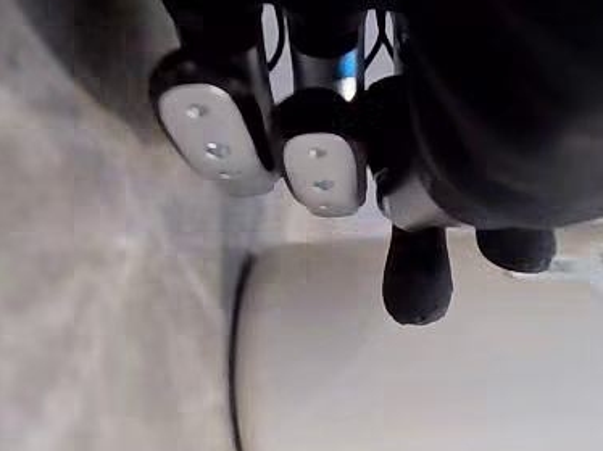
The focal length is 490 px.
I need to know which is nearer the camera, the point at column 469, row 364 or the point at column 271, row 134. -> The point at column 271, row 134 sits closer.
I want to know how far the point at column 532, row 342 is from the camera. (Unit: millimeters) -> That's 137mm.
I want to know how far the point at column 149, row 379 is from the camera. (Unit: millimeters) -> It's about 103mm away.
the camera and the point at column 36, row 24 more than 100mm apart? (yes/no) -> no
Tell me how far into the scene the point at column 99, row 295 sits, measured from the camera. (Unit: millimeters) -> I'd estimate 88mm.
